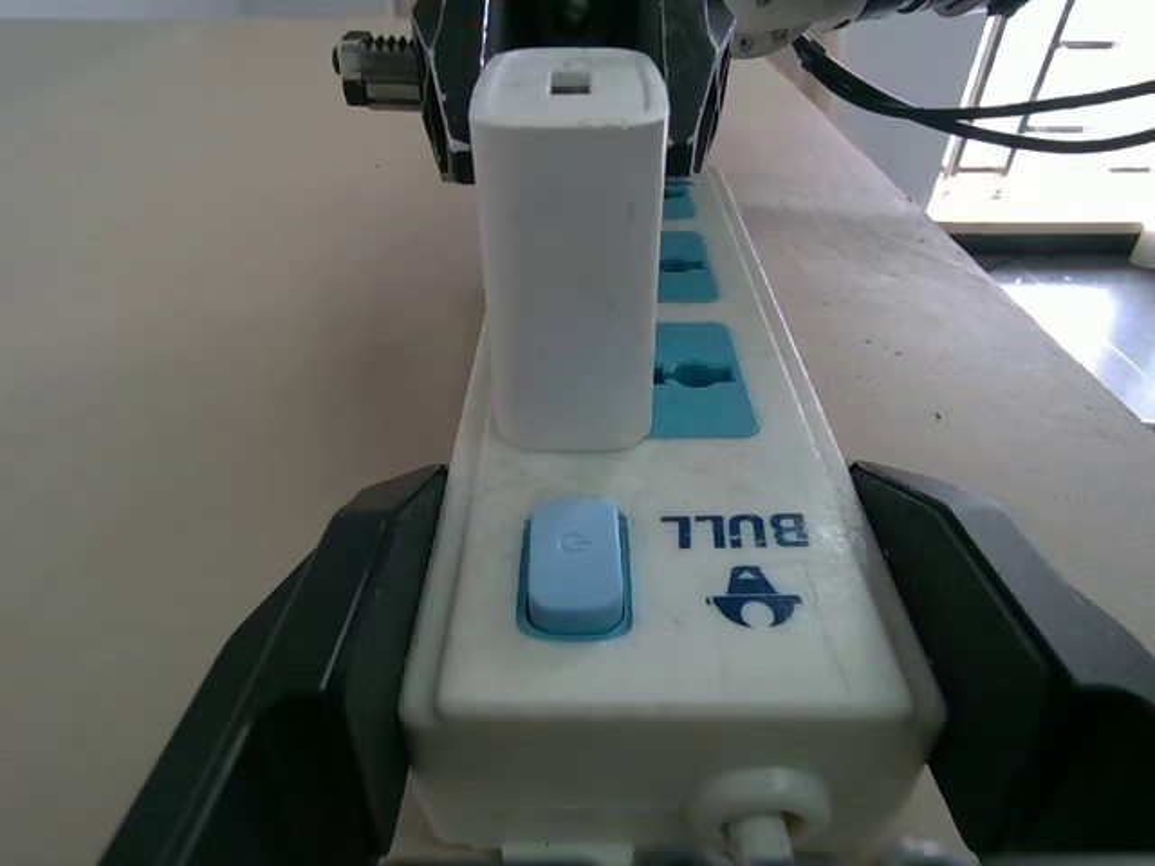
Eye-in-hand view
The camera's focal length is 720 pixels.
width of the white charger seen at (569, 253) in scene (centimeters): 2.1
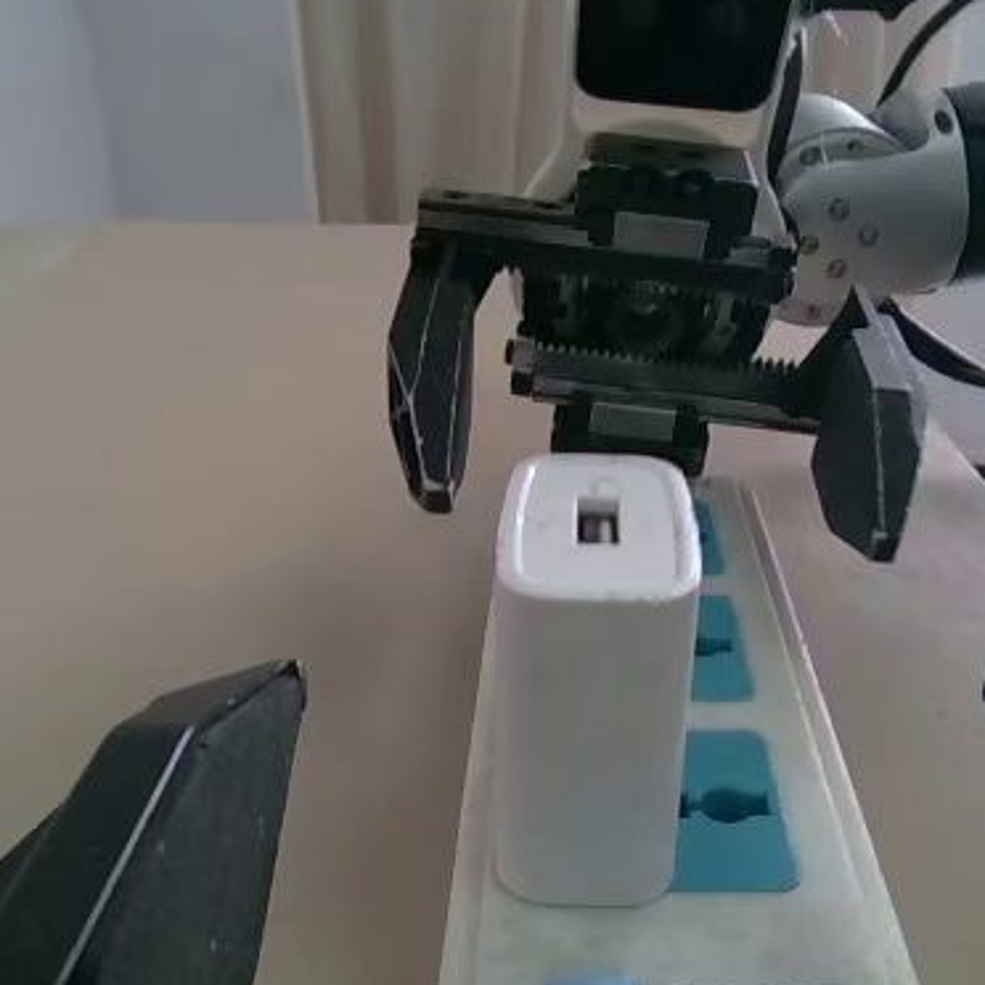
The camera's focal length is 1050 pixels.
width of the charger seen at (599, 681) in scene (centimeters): 2.3
